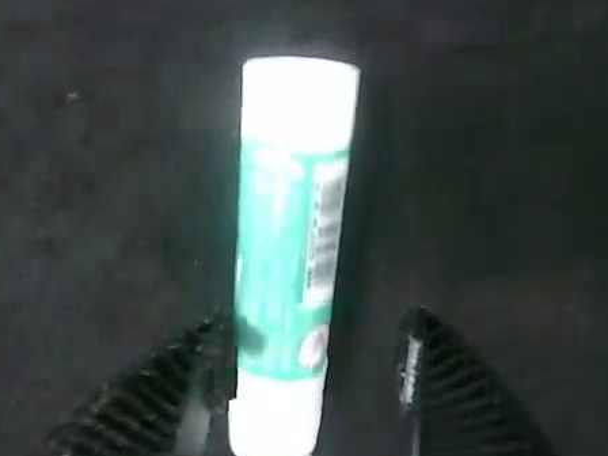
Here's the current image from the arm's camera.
[INFO] the glue stick @ (x=289, y=261) observed depth (cm): 11.8
[INFO] camera range to point (x=551, y=395) (cm): 15.0
[INFO] true distance point (x=339, y=40) to the glue stick @ (x=289, y=261) (cm): 4.3
